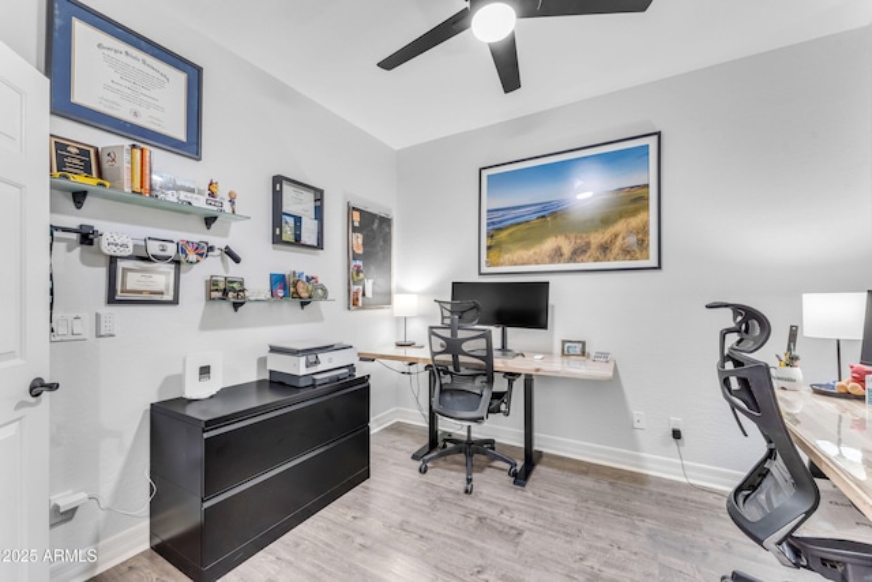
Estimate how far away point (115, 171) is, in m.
1.60
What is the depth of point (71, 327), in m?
1.52
